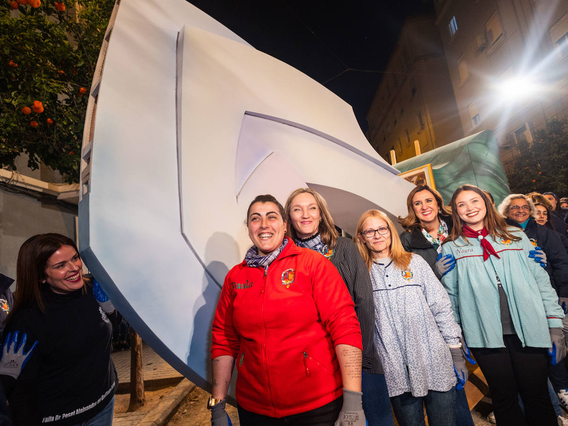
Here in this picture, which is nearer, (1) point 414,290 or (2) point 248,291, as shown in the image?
(2) point 248,291

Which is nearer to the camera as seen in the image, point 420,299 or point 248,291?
point 248,291

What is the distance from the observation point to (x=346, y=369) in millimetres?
1463

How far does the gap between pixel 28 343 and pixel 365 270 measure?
188 centimetres

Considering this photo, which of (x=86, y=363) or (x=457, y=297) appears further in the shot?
(x=457, y=297)

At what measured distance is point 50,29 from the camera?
13.8 ft

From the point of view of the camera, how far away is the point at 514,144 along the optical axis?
1653cm

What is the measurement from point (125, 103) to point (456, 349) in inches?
111

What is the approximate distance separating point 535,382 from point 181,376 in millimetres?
4542

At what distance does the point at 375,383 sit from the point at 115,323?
181 centimetres

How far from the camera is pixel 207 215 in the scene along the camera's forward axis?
247 cm

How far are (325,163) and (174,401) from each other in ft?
11.3

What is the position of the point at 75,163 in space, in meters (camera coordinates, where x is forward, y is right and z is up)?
(3.93, -2.66, 0.63)

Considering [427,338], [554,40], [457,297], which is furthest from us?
[554,40]

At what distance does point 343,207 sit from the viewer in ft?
13.7

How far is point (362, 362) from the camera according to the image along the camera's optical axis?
1743mm

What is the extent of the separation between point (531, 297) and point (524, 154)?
48.5ft

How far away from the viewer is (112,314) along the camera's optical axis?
7.13ft

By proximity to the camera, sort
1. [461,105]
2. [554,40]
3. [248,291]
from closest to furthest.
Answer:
1. [248,291]
2. [554,40]
3. [461,105]

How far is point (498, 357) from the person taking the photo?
2111 millimetres

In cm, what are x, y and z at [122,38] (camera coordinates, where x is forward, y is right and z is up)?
(239, -125, 135)

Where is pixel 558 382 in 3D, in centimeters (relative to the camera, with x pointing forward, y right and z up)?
(291, 254, -157)

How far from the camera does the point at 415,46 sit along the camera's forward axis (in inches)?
865
